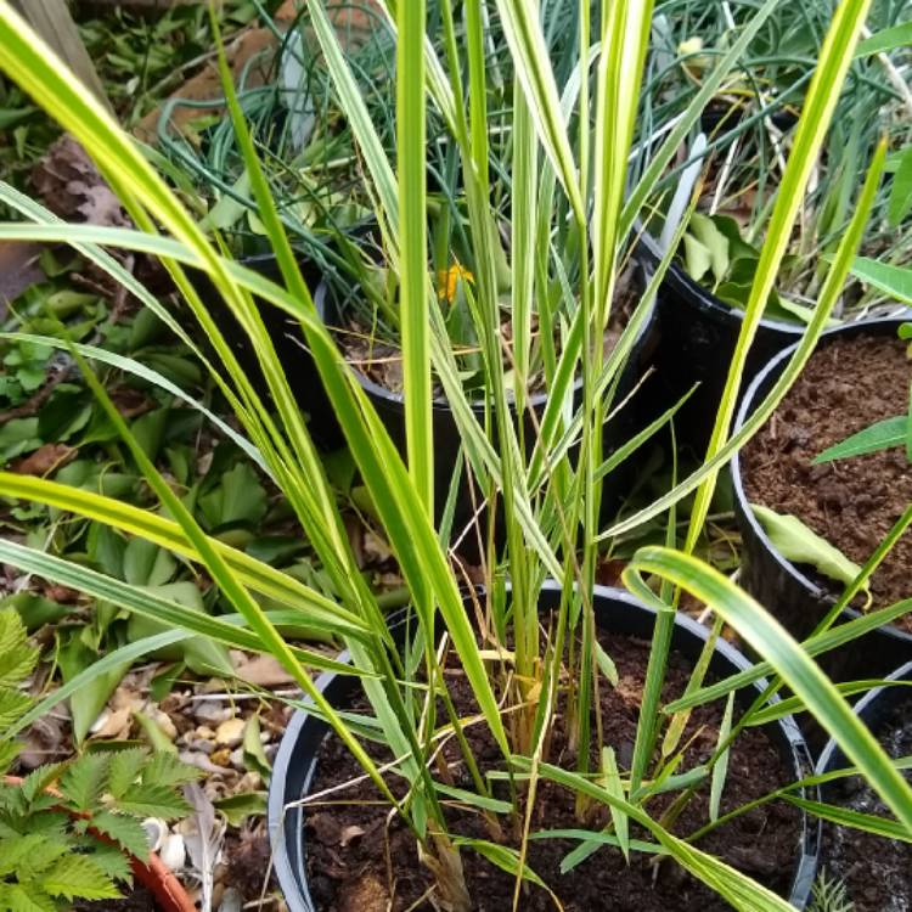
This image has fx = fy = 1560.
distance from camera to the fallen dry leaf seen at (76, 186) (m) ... 0.95
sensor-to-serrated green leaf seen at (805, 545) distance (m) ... 0.67
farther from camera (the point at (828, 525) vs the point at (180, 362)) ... point at (180, 362)
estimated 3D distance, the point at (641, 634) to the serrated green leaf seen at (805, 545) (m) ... 0.08
